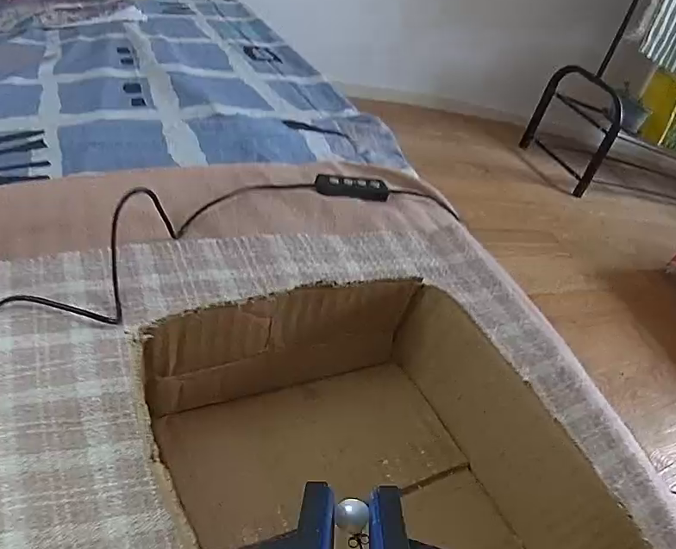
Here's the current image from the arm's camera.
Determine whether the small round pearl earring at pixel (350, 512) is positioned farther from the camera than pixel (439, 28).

no

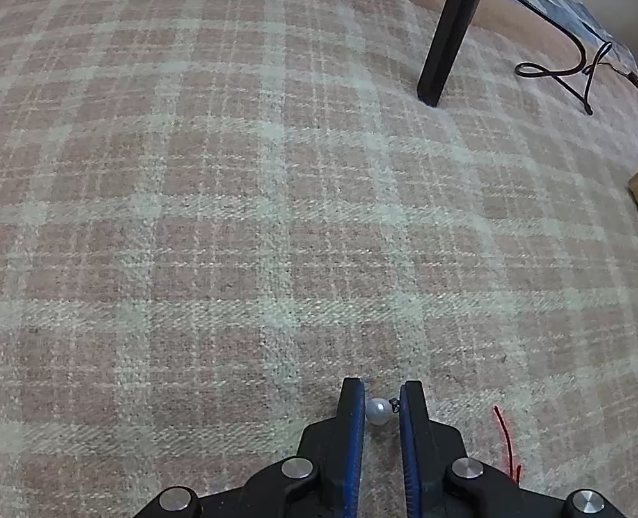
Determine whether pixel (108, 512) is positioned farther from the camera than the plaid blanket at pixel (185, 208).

no

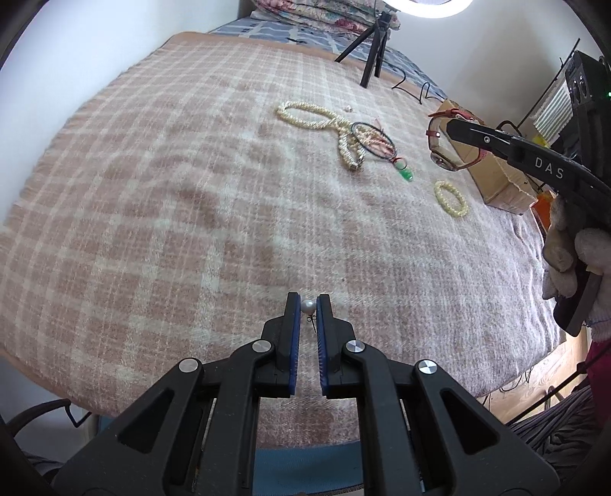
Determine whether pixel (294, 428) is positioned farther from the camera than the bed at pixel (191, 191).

no

